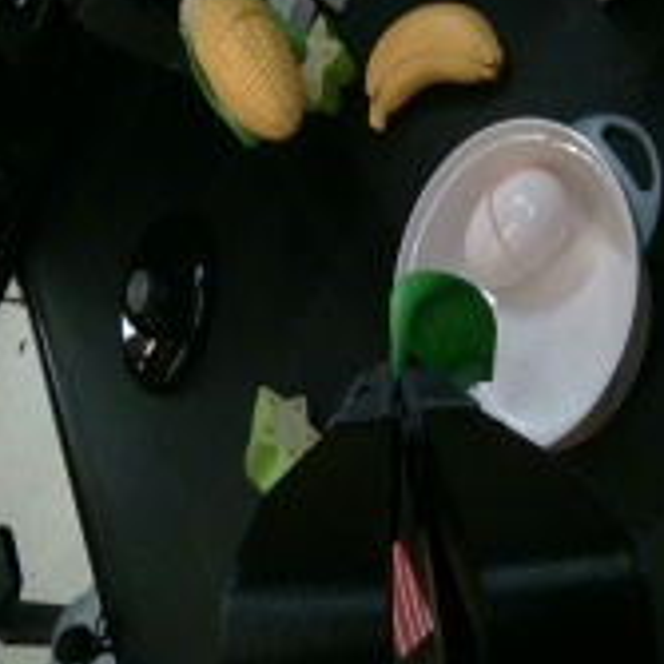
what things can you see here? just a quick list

corn, banana, egg, white pot, black lid, green star-shaped pieces, green curved piece, gripper

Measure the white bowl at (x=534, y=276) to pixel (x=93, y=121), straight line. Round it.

21 inches

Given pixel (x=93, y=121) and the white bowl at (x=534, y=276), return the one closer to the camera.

the white bowl at (x=534, y=276)

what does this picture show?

it shows a gripper with a green piece at its tip beside a white pot holding an egg, with toy-looking food and a black lid on a dark table.

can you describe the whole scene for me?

a black gripper reaches over a dark table, with a curved green piece at its tip. next to it is a white pot with a grey handle and an egg-shaped object inside. a toy-looking ear of corn, a banana, a black lid and a couple of light green star-shaped pieces are spread around the table.

